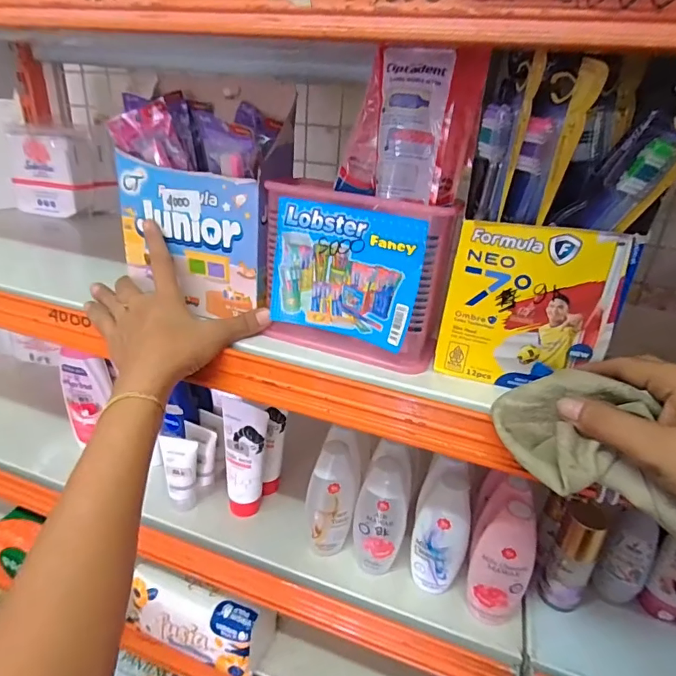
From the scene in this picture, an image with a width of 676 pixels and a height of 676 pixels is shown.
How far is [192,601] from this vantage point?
0.54 metres

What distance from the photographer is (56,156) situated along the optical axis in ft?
2.30

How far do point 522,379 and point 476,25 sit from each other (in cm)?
23.2

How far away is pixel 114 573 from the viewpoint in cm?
24.5

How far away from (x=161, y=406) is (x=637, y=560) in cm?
46.3

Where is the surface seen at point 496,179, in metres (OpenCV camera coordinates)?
(0.102, -0.102, 0.292)

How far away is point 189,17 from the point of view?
0.908 ft

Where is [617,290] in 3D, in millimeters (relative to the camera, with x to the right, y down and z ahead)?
(185, -31, 299)

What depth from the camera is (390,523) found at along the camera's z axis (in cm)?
44.5

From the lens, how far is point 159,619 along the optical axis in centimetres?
56.2

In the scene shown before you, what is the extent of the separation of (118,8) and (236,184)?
129mm

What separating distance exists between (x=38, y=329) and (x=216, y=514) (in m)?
0.29

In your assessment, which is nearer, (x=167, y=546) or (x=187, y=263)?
(x=187, y=263)

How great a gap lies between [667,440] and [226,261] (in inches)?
13.00

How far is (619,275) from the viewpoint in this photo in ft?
0.97

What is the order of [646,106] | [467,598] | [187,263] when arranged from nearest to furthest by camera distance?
[646,106]
[187,263]
[467,598]

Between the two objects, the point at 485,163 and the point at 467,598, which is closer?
the point at 485,163

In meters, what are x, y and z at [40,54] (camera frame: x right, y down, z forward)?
(-0.496, -0.473, 0.754)

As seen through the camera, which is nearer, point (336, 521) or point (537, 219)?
point (537, 219)

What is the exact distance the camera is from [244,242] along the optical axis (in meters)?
0.38

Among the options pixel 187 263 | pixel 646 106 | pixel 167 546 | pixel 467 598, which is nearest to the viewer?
pixel 646 106

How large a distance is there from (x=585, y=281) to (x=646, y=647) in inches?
15.96

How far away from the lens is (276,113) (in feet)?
1.28
